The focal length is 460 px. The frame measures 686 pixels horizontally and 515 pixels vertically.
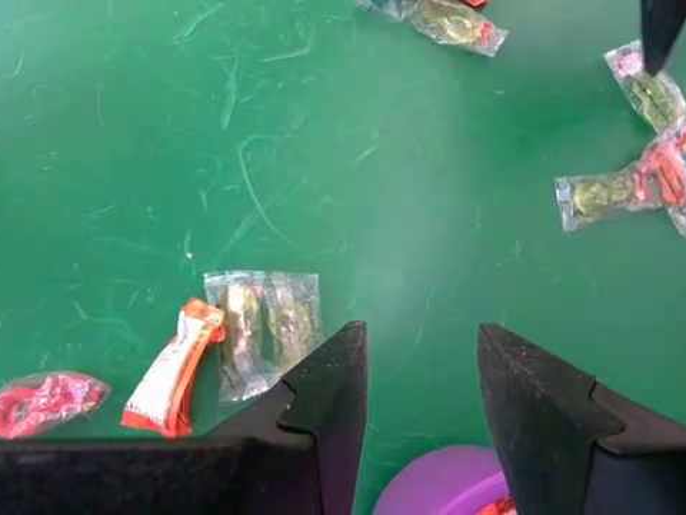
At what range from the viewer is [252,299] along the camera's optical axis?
10.96 inches

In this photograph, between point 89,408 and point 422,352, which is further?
point 422,352

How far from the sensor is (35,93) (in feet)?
0.956

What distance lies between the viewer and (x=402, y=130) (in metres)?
0.311

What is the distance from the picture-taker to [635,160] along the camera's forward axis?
32.6 centimetres

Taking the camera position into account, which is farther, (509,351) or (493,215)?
(493,215)

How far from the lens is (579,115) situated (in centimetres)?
32.6

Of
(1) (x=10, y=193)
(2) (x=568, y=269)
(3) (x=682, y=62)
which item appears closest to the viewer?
(1) (x=10, y=193)

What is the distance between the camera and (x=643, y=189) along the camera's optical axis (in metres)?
0.320

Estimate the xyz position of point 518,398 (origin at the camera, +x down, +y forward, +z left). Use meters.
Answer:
(0.025, 0.080, -0.031)

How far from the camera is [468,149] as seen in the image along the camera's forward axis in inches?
12.36

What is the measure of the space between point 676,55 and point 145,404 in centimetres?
44.9

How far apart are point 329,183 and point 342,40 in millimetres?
100

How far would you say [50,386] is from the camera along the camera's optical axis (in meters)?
0.258

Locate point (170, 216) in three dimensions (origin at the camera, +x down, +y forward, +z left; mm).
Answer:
(-25, 289, 103)

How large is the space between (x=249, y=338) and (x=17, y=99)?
0.648 ft

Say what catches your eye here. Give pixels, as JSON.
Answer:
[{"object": "clear wrapper", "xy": [262, 329]}]

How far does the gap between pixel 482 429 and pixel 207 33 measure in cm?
31.1
